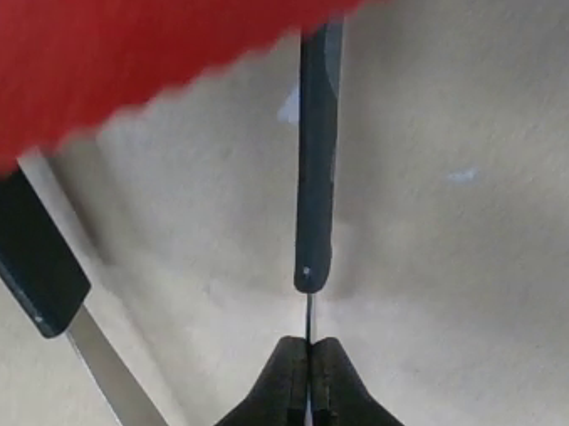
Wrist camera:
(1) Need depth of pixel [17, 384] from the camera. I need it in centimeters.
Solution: 17.9
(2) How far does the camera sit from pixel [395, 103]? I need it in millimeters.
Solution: 144
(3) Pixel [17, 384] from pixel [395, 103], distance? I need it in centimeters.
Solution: 11.4
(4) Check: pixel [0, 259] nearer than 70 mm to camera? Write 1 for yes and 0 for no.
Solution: 0
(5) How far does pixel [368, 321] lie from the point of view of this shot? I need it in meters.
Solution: 0.163
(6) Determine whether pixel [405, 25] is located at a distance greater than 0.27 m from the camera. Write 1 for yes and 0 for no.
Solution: 0
